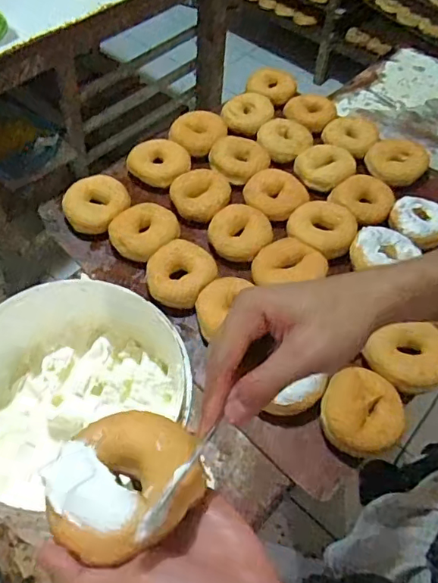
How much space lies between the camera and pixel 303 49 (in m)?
2.575

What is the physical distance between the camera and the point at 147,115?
67.22 inches

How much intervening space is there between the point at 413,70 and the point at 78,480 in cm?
111.6

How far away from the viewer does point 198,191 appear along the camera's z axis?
0.814 metres

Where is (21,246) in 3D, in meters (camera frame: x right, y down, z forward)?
(-0.593, -0.138, 1.496)

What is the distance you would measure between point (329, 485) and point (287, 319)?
33.5cm

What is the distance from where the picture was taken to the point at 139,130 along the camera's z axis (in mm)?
1703

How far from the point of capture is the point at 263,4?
2.529 m

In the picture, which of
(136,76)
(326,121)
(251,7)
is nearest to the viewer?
(326,121)

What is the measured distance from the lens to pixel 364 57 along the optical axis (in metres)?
2.402

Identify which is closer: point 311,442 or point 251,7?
point 311,442

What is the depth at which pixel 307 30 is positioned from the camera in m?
2.440

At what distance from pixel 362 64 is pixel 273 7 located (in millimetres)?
536

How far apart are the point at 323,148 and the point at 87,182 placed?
41.3 centimetres

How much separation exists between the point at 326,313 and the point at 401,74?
96.0 cm

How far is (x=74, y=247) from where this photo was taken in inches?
30.50

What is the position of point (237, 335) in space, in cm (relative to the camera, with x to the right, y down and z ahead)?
(1.1, 2.7, 34.3)

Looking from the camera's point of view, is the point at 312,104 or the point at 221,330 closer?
the point at 221,330

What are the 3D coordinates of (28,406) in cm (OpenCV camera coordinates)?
(-20.0, 11.7, 54.0)

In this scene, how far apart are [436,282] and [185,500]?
217 millimetres

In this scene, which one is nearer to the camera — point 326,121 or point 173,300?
point 173,300

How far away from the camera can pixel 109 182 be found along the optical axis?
802 mm

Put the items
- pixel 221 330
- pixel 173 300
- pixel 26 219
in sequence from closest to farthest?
pixel 221 330, pixel 173 300, pixel 26 219
